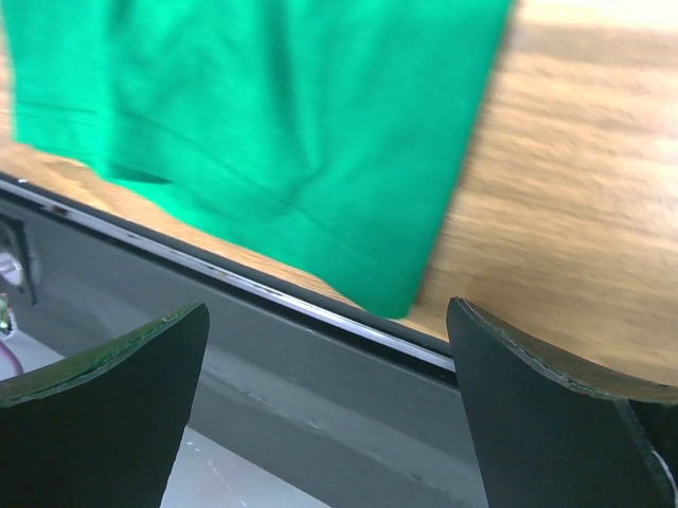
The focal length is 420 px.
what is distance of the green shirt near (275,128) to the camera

16cm

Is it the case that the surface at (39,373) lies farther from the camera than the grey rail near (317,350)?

no

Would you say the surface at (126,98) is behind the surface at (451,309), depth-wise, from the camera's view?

yes

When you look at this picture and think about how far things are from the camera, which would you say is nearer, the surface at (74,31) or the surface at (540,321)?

the surface at (540,321)

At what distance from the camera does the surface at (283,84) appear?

16cm

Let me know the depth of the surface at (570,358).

9cm

